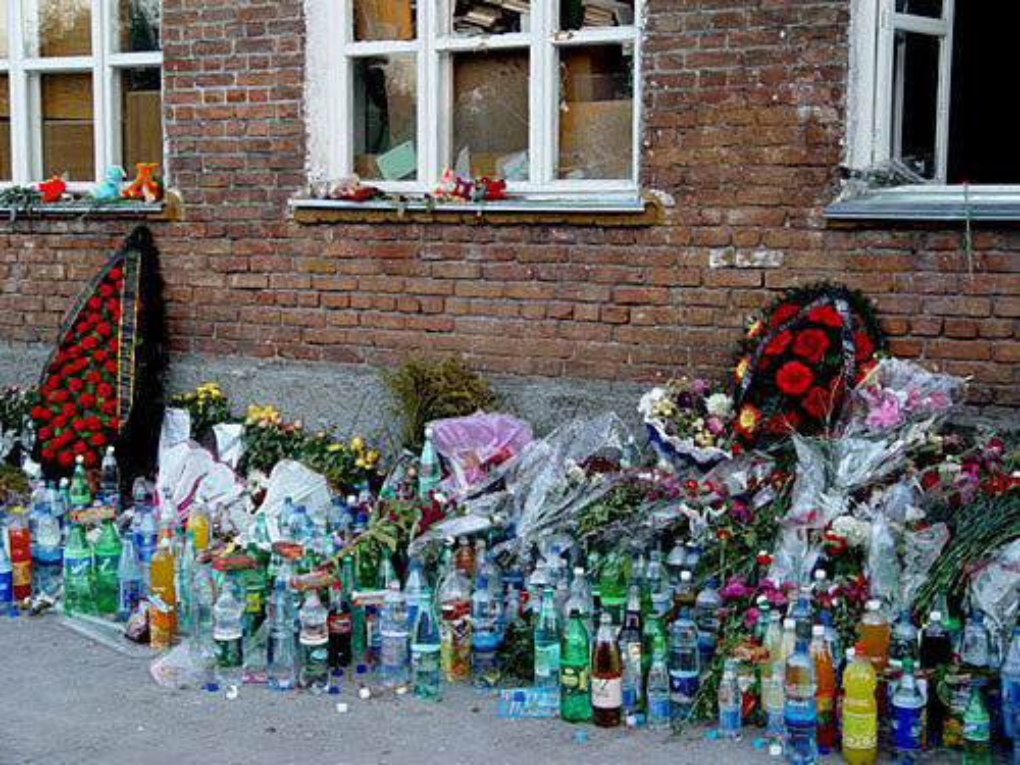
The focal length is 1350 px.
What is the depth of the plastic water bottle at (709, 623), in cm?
519.9
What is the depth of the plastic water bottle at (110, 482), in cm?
782.4
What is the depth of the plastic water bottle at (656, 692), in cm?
495.3
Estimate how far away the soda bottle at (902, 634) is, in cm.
475.4
